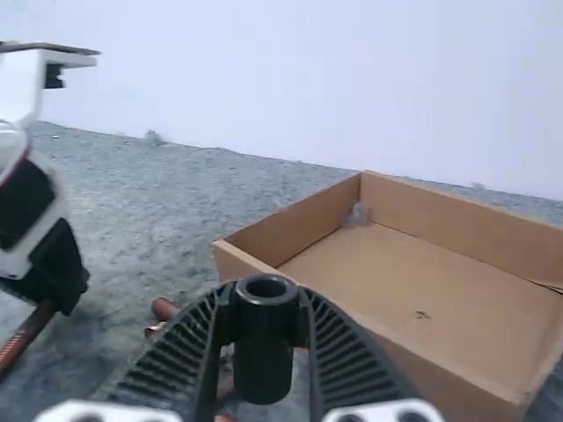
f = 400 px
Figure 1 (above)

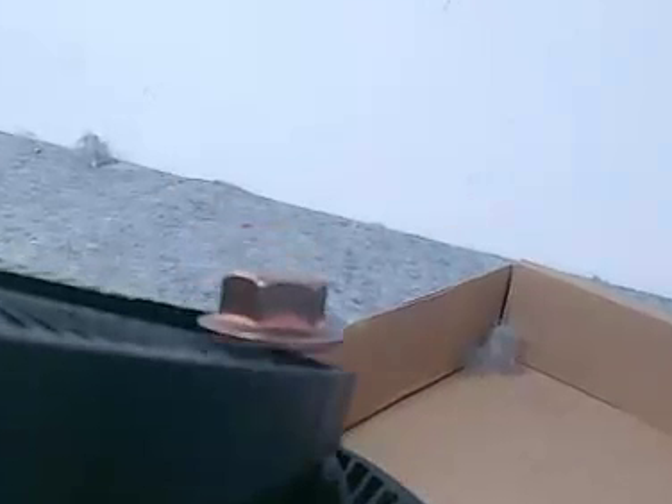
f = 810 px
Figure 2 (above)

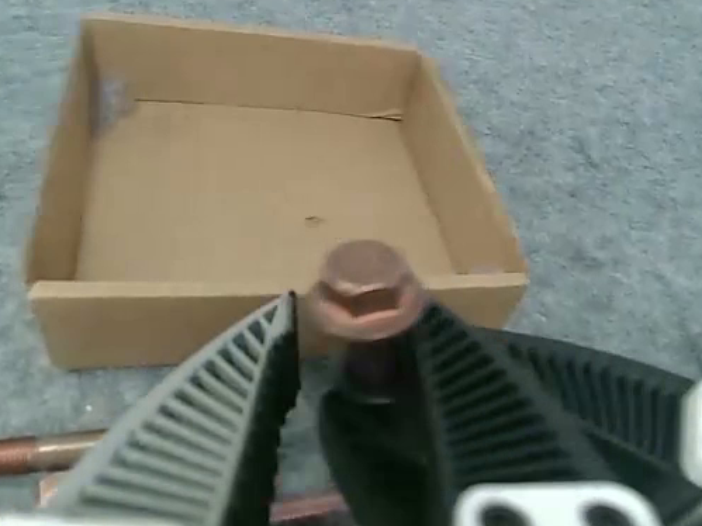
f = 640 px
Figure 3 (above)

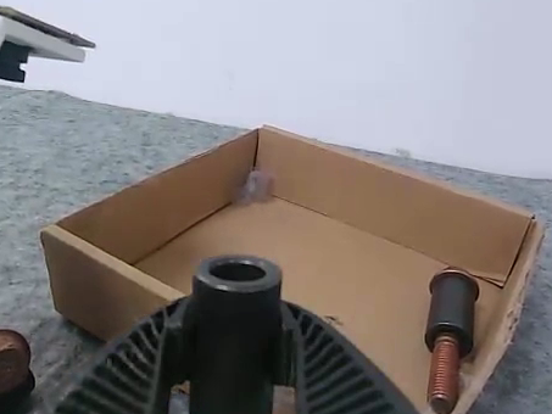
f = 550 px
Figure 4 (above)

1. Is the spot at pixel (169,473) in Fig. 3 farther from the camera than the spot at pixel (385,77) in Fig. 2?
no
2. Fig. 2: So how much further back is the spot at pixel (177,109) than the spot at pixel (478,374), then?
roughly 21.1 cm
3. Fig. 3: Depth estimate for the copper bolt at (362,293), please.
roughly 11.3 cm
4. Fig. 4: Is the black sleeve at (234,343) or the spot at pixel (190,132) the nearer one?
the black sleeve at (234,343)
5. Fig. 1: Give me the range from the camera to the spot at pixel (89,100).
roughly 59.1 cm
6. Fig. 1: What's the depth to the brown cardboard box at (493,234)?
roughly 25.1 cm
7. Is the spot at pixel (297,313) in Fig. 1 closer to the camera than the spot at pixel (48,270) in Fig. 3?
yes
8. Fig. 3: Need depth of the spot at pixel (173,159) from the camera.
roughly 28.1 cm
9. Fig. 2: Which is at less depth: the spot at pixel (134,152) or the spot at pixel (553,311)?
the spot at pixel (553,311)
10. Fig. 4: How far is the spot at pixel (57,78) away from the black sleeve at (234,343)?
roughly 42.9 cm
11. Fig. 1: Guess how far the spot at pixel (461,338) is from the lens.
roughly 20.8 cm
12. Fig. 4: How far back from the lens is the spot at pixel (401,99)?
roughly 40.8 cm
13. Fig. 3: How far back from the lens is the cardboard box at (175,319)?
roughly 19.5 cm
